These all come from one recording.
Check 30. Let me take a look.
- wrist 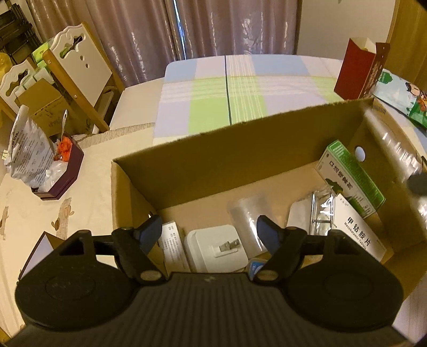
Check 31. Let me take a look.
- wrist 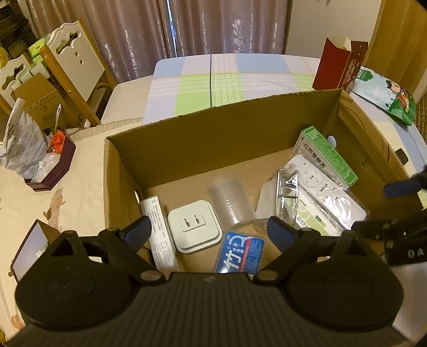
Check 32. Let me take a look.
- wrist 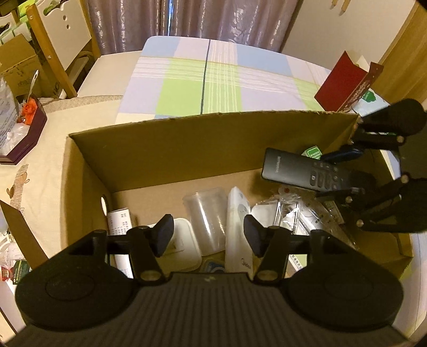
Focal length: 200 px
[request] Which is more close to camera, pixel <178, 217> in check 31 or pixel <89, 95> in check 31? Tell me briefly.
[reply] That's pixel <178, 217> in check 31.
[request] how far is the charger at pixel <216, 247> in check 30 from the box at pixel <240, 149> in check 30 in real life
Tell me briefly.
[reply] About 11.1 cm apart.
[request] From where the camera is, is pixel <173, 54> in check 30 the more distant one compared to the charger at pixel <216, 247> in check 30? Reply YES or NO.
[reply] YES
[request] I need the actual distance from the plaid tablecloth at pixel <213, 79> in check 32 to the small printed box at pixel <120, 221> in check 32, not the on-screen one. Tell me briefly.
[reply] Close to 30.5 cm.
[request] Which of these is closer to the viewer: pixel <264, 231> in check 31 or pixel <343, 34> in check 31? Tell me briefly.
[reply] Pixel <264, 231> in check 31 is closest.
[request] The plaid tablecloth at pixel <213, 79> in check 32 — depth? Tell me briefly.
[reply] Looks like 36.1 cm.
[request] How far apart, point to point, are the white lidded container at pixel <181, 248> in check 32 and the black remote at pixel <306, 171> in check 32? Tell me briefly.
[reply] Around 15.7 cm, point to point.
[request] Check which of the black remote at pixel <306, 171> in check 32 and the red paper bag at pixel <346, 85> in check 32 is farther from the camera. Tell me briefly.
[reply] The more distant is the red paper bag.
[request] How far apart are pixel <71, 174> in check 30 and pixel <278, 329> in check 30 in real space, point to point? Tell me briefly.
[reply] I'd say 81.8 cm.
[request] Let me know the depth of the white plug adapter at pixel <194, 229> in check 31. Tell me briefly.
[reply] Around 24.0 cm.
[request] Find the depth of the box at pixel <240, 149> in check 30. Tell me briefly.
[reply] The box at pixel <240, 149> in check 30 sits about 20.6 cm away.
